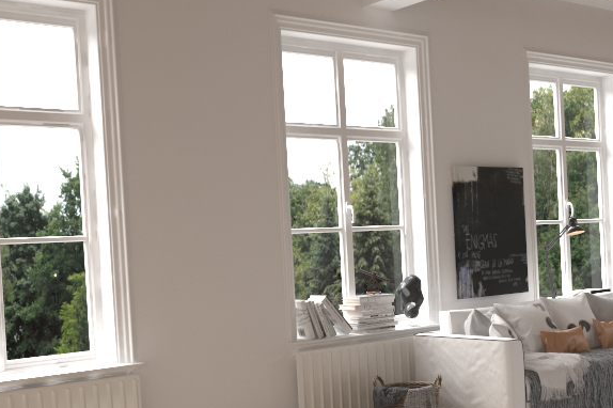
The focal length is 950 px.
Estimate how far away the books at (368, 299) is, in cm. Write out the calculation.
Edge pixels: (342, 301), (394, 298)
True size ≈ 33.1 cm
Size in pixels = √((394 - 342)² + (301 - 298)²) = 52 px
Distance = focal length × true size / size in pixels = 950 × 33.1 / 52 = 604.7 cm
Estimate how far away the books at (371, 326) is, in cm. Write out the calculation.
Edge pixels: (353, 330), (396, 322)
True size ≈ 28.1 cm
Size in pixels = √((396 - 353)² + (330 - 322)²) = 44 px
Distance = focal length × true size / size in pixels = 950 × 28.1 / 44 = 606.7 cm
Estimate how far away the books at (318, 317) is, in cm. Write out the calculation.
Edge pixels: (310, 303), (326, 335)
True size ≈ 21.9 cm
Size in pixels = √((326 - 310)² + (335 - 303)²) = 36 px
Distance = focal length × true size / size in pixels = 950 × 21.9 / 36 = 577.9 cm
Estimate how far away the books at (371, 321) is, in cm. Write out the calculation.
Edge pixels: (349, 321), (394, 320)
True size ≈ 29.1 cm
Size in pixels = √((394 - 349)² + (321 - 320)²) = 45 px
Distance = focal length × true size / size in pixels = 950 × 29.1 / 45 = 614.3 cm
